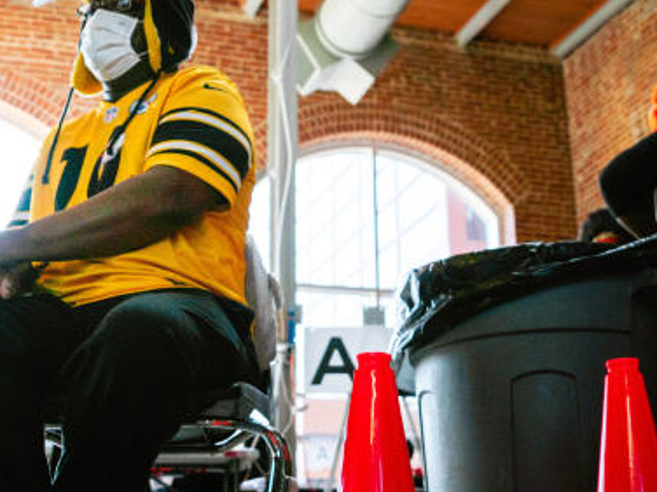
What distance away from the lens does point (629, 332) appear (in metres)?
1.96

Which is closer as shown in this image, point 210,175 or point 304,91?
point 210,175

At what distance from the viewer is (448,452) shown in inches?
79.4

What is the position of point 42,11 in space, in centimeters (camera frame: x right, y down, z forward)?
(-240, -198, 899)

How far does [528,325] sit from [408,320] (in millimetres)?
283

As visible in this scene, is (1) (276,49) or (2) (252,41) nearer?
(1) (276,49)

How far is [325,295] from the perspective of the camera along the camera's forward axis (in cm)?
993

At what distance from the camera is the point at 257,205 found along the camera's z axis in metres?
8.13

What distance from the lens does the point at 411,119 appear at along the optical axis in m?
9.69

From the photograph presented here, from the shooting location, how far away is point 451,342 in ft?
6.69

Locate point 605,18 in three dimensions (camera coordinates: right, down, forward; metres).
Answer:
(2.49, -2.05, 9.62)

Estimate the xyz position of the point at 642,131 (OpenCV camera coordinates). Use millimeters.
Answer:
(2620, -958, 8975)

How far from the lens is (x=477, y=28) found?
9776 millimetres

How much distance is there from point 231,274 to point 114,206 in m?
0.25

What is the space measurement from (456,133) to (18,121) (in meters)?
3.86

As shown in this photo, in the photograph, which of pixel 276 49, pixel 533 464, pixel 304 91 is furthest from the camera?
pixel 304 91

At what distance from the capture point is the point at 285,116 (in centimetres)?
459

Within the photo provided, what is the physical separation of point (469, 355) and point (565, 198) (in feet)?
27.1

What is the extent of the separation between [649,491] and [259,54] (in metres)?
8.19

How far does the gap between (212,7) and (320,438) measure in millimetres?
3934

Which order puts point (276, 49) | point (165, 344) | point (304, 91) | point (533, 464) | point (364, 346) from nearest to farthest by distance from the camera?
point (165, 344) < point (533, 464) < point (276, 49) < point (364, 346) < point (304, 91)

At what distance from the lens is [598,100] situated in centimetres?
973

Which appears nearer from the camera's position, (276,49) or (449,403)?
(449,403)
